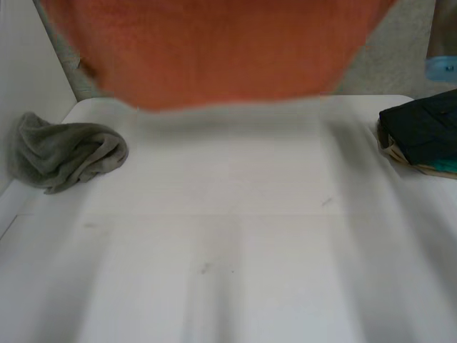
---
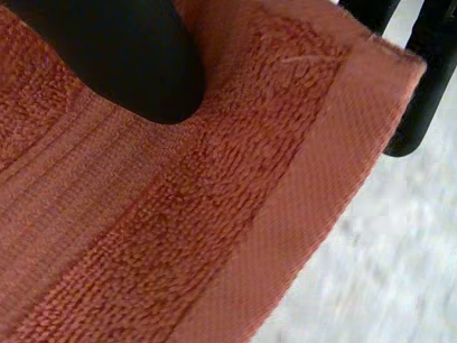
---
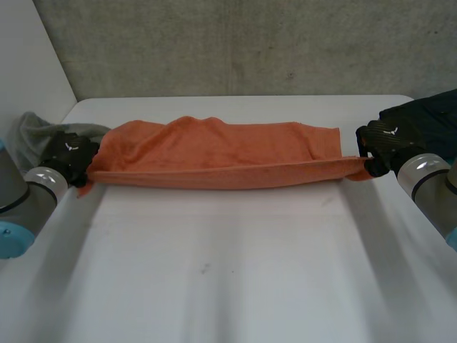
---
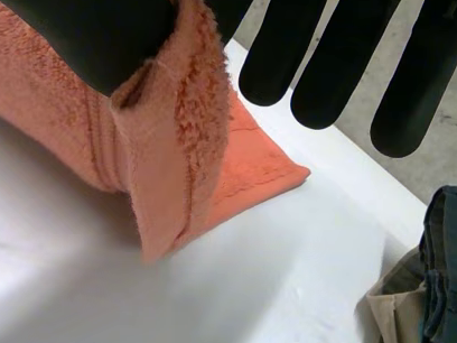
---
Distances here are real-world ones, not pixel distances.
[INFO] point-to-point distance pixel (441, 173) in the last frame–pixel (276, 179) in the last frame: 0.32 m
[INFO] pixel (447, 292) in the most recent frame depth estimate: 0.21 m
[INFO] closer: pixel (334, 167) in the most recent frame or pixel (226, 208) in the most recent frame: Pixel (226, 208) in the most recent frame
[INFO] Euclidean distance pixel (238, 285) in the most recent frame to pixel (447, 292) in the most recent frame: 0.12 m
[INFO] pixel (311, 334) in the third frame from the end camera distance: 0.54 m
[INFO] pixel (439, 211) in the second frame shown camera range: 0.71 m
